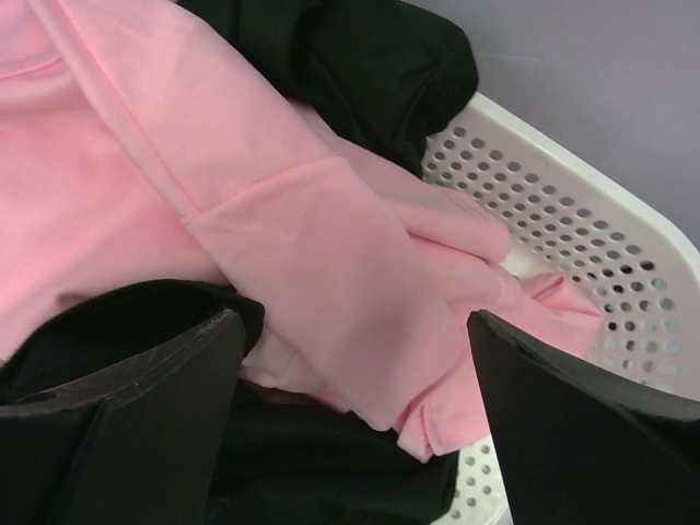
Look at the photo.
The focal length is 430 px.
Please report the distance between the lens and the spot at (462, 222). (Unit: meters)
0.222

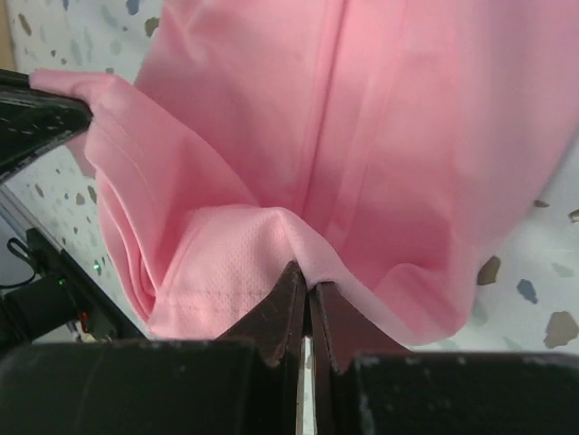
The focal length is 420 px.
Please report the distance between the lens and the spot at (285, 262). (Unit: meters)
0.143

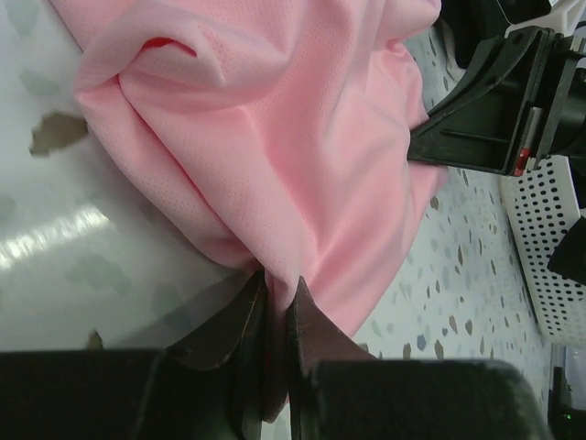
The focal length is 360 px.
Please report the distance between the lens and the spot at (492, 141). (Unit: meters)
0.260

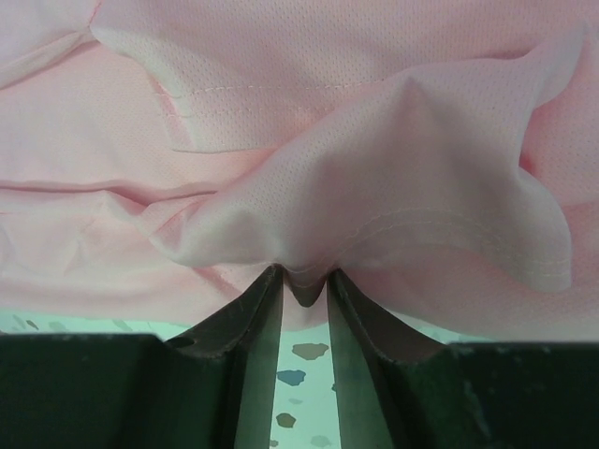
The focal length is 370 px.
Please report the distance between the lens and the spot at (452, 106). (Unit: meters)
0.096

